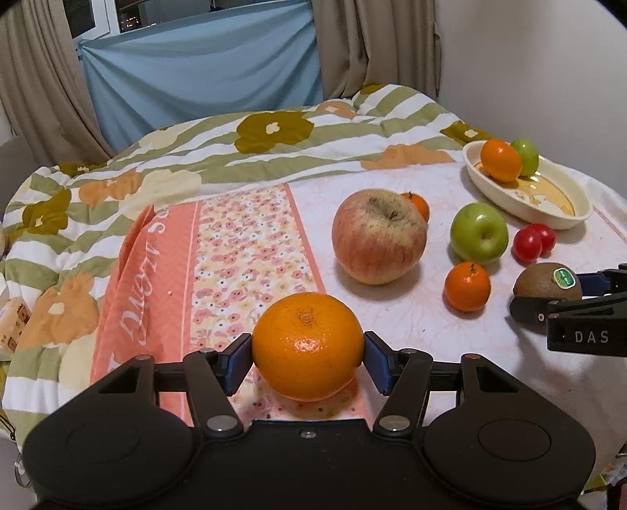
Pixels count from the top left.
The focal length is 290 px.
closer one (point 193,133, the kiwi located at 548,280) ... The kiwi located at 548,280
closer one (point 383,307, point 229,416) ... Point 229,416
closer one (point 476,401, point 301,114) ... Point 476,401
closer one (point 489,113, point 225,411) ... Point 225,411
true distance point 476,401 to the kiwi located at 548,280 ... 16.5 cm
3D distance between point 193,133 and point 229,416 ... 112.2 cm
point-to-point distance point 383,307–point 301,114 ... 87.7 cm
